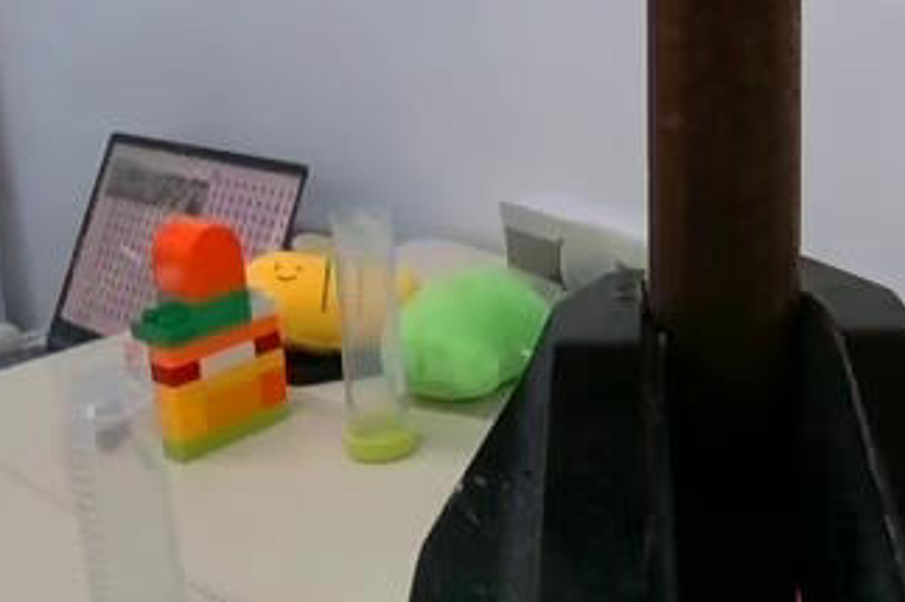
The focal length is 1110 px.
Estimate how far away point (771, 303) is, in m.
0.083
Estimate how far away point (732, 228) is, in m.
0.082
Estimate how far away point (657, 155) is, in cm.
8.6
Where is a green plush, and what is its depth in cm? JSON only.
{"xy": [472, 329], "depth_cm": 58.8}
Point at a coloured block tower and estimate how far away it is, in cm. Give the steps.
Pixel: (208, 329)
Opposite edges: (178, 218), (234, 438)
Apparent size = sqrt((234 - 178)^2 + (438 - 218)^2) = 227 px
True size: about 11.5 cm
Depth = focal length * true size / apparent size = 1110 * 11.5 / 227 = 56.2 cm
